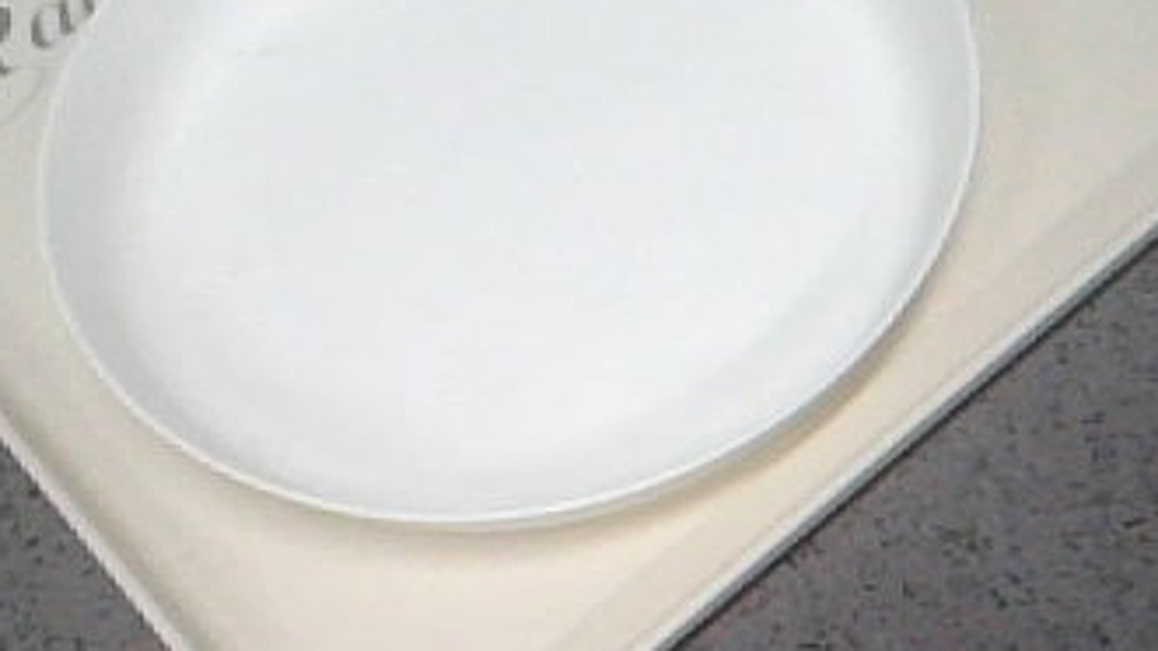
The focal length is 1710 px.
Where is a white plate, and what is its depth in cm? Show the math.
Pixel: (512, 148)
Opposite edges: (43, 157), (970, 157)
Size in pixels = 970 - 43 = 927 px
True size ≈ 18.2 cm
Distance = focal length · true size / size in pixels = 1710 · 18.2 / 927 = 33.6 cm
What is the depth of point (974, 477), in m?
0.309
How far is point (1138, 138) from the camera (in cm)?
33.7
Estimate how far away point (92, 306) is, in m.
0.327
